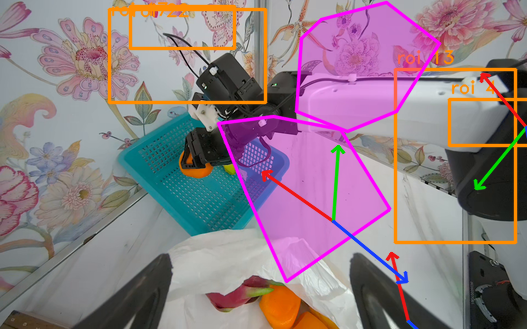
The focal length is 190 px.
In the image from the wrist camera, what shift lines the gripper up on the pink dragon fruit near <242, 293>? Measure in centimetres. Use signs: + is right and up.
[-2.8, -22.9]

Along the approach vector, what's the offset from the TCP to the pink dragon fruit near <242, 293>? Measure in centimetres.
11.7

